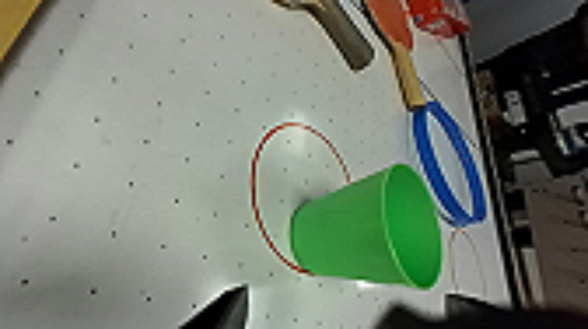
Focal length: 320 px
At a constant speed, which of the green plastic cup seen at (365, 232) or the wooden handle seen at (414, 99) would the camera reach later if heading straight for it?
the wooden handle

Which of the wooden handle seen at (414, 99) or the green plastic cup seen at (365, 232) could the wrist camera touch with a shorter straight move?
the green plastic cup

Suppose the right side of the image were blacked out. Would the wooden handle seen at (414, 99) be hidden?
yes

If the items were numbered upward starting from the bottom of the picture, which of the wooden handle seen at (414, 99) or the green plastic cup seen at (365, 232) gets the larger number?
the wooden handle

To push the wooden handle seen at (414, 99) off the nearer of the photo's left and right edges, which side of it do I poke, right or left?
left

